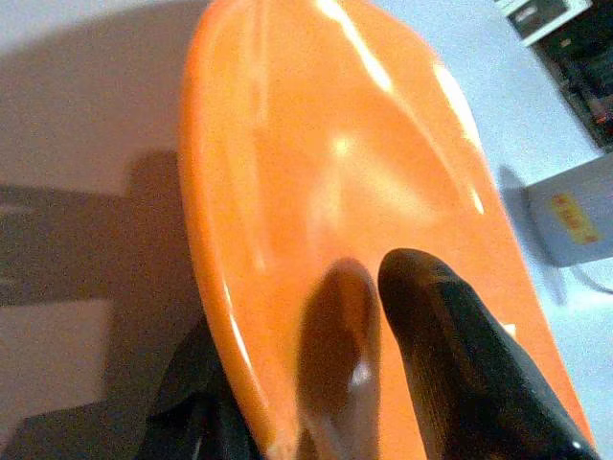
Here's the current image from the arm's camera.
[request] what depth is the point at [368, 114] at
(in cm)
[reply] Looks like 15.0 cm.
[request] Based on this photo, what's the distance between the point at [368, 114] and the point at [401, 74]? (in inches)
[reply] About 1.4 in apart.
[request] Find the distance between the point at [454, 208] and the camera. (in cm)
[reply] Maybe 17.4 cm.
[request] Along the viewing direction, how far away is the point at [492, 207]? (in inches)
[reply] I'd say 7.4 in.
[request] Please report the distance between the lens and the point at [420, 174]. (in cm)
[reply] I'd estimate 16.7 cm.
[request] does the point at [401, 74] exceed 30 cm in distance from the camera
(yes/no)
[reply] No.
